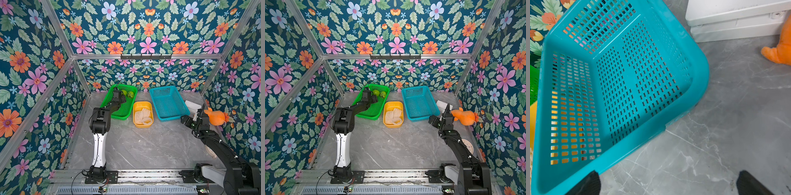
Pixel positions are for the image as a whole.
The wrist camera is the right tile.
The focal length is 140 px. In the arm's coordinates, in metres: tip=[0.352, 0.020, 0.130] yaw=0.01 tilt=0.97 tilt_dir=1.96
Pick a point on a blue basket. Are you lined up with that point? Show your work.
Blue basket: at (609, 74)
Where the gripper would land, going straight down: (706, 171)
Offset right in the image ≈ -0.209 m
Offset up in the image ≈ 0.195 m
Image right, in the arm's axes = (cos(yaw), sin(yaw)) = (cos(0.01), sin(0.01)) = (1.000, 0.010)
Image up, in the arm's axes = (-sin(yaw), cos(yaw)) = (-0.010, 1.000)
Move = offset right · image right + offset up · image up = -0.209 · (1.000, 0.010) + 0.195 · (-0.010, 1.000) = (-0.211, 0.193) m
New position = tip + move = (0.352, 0.020) + (-0.211, 0.193) = (0.141, 0.213) m
Distance to move = √((-0.211)² + 0.193²) = 0.286 m
Lined up (within 0.02 m)? 0.286 ≥ 0.02, so no
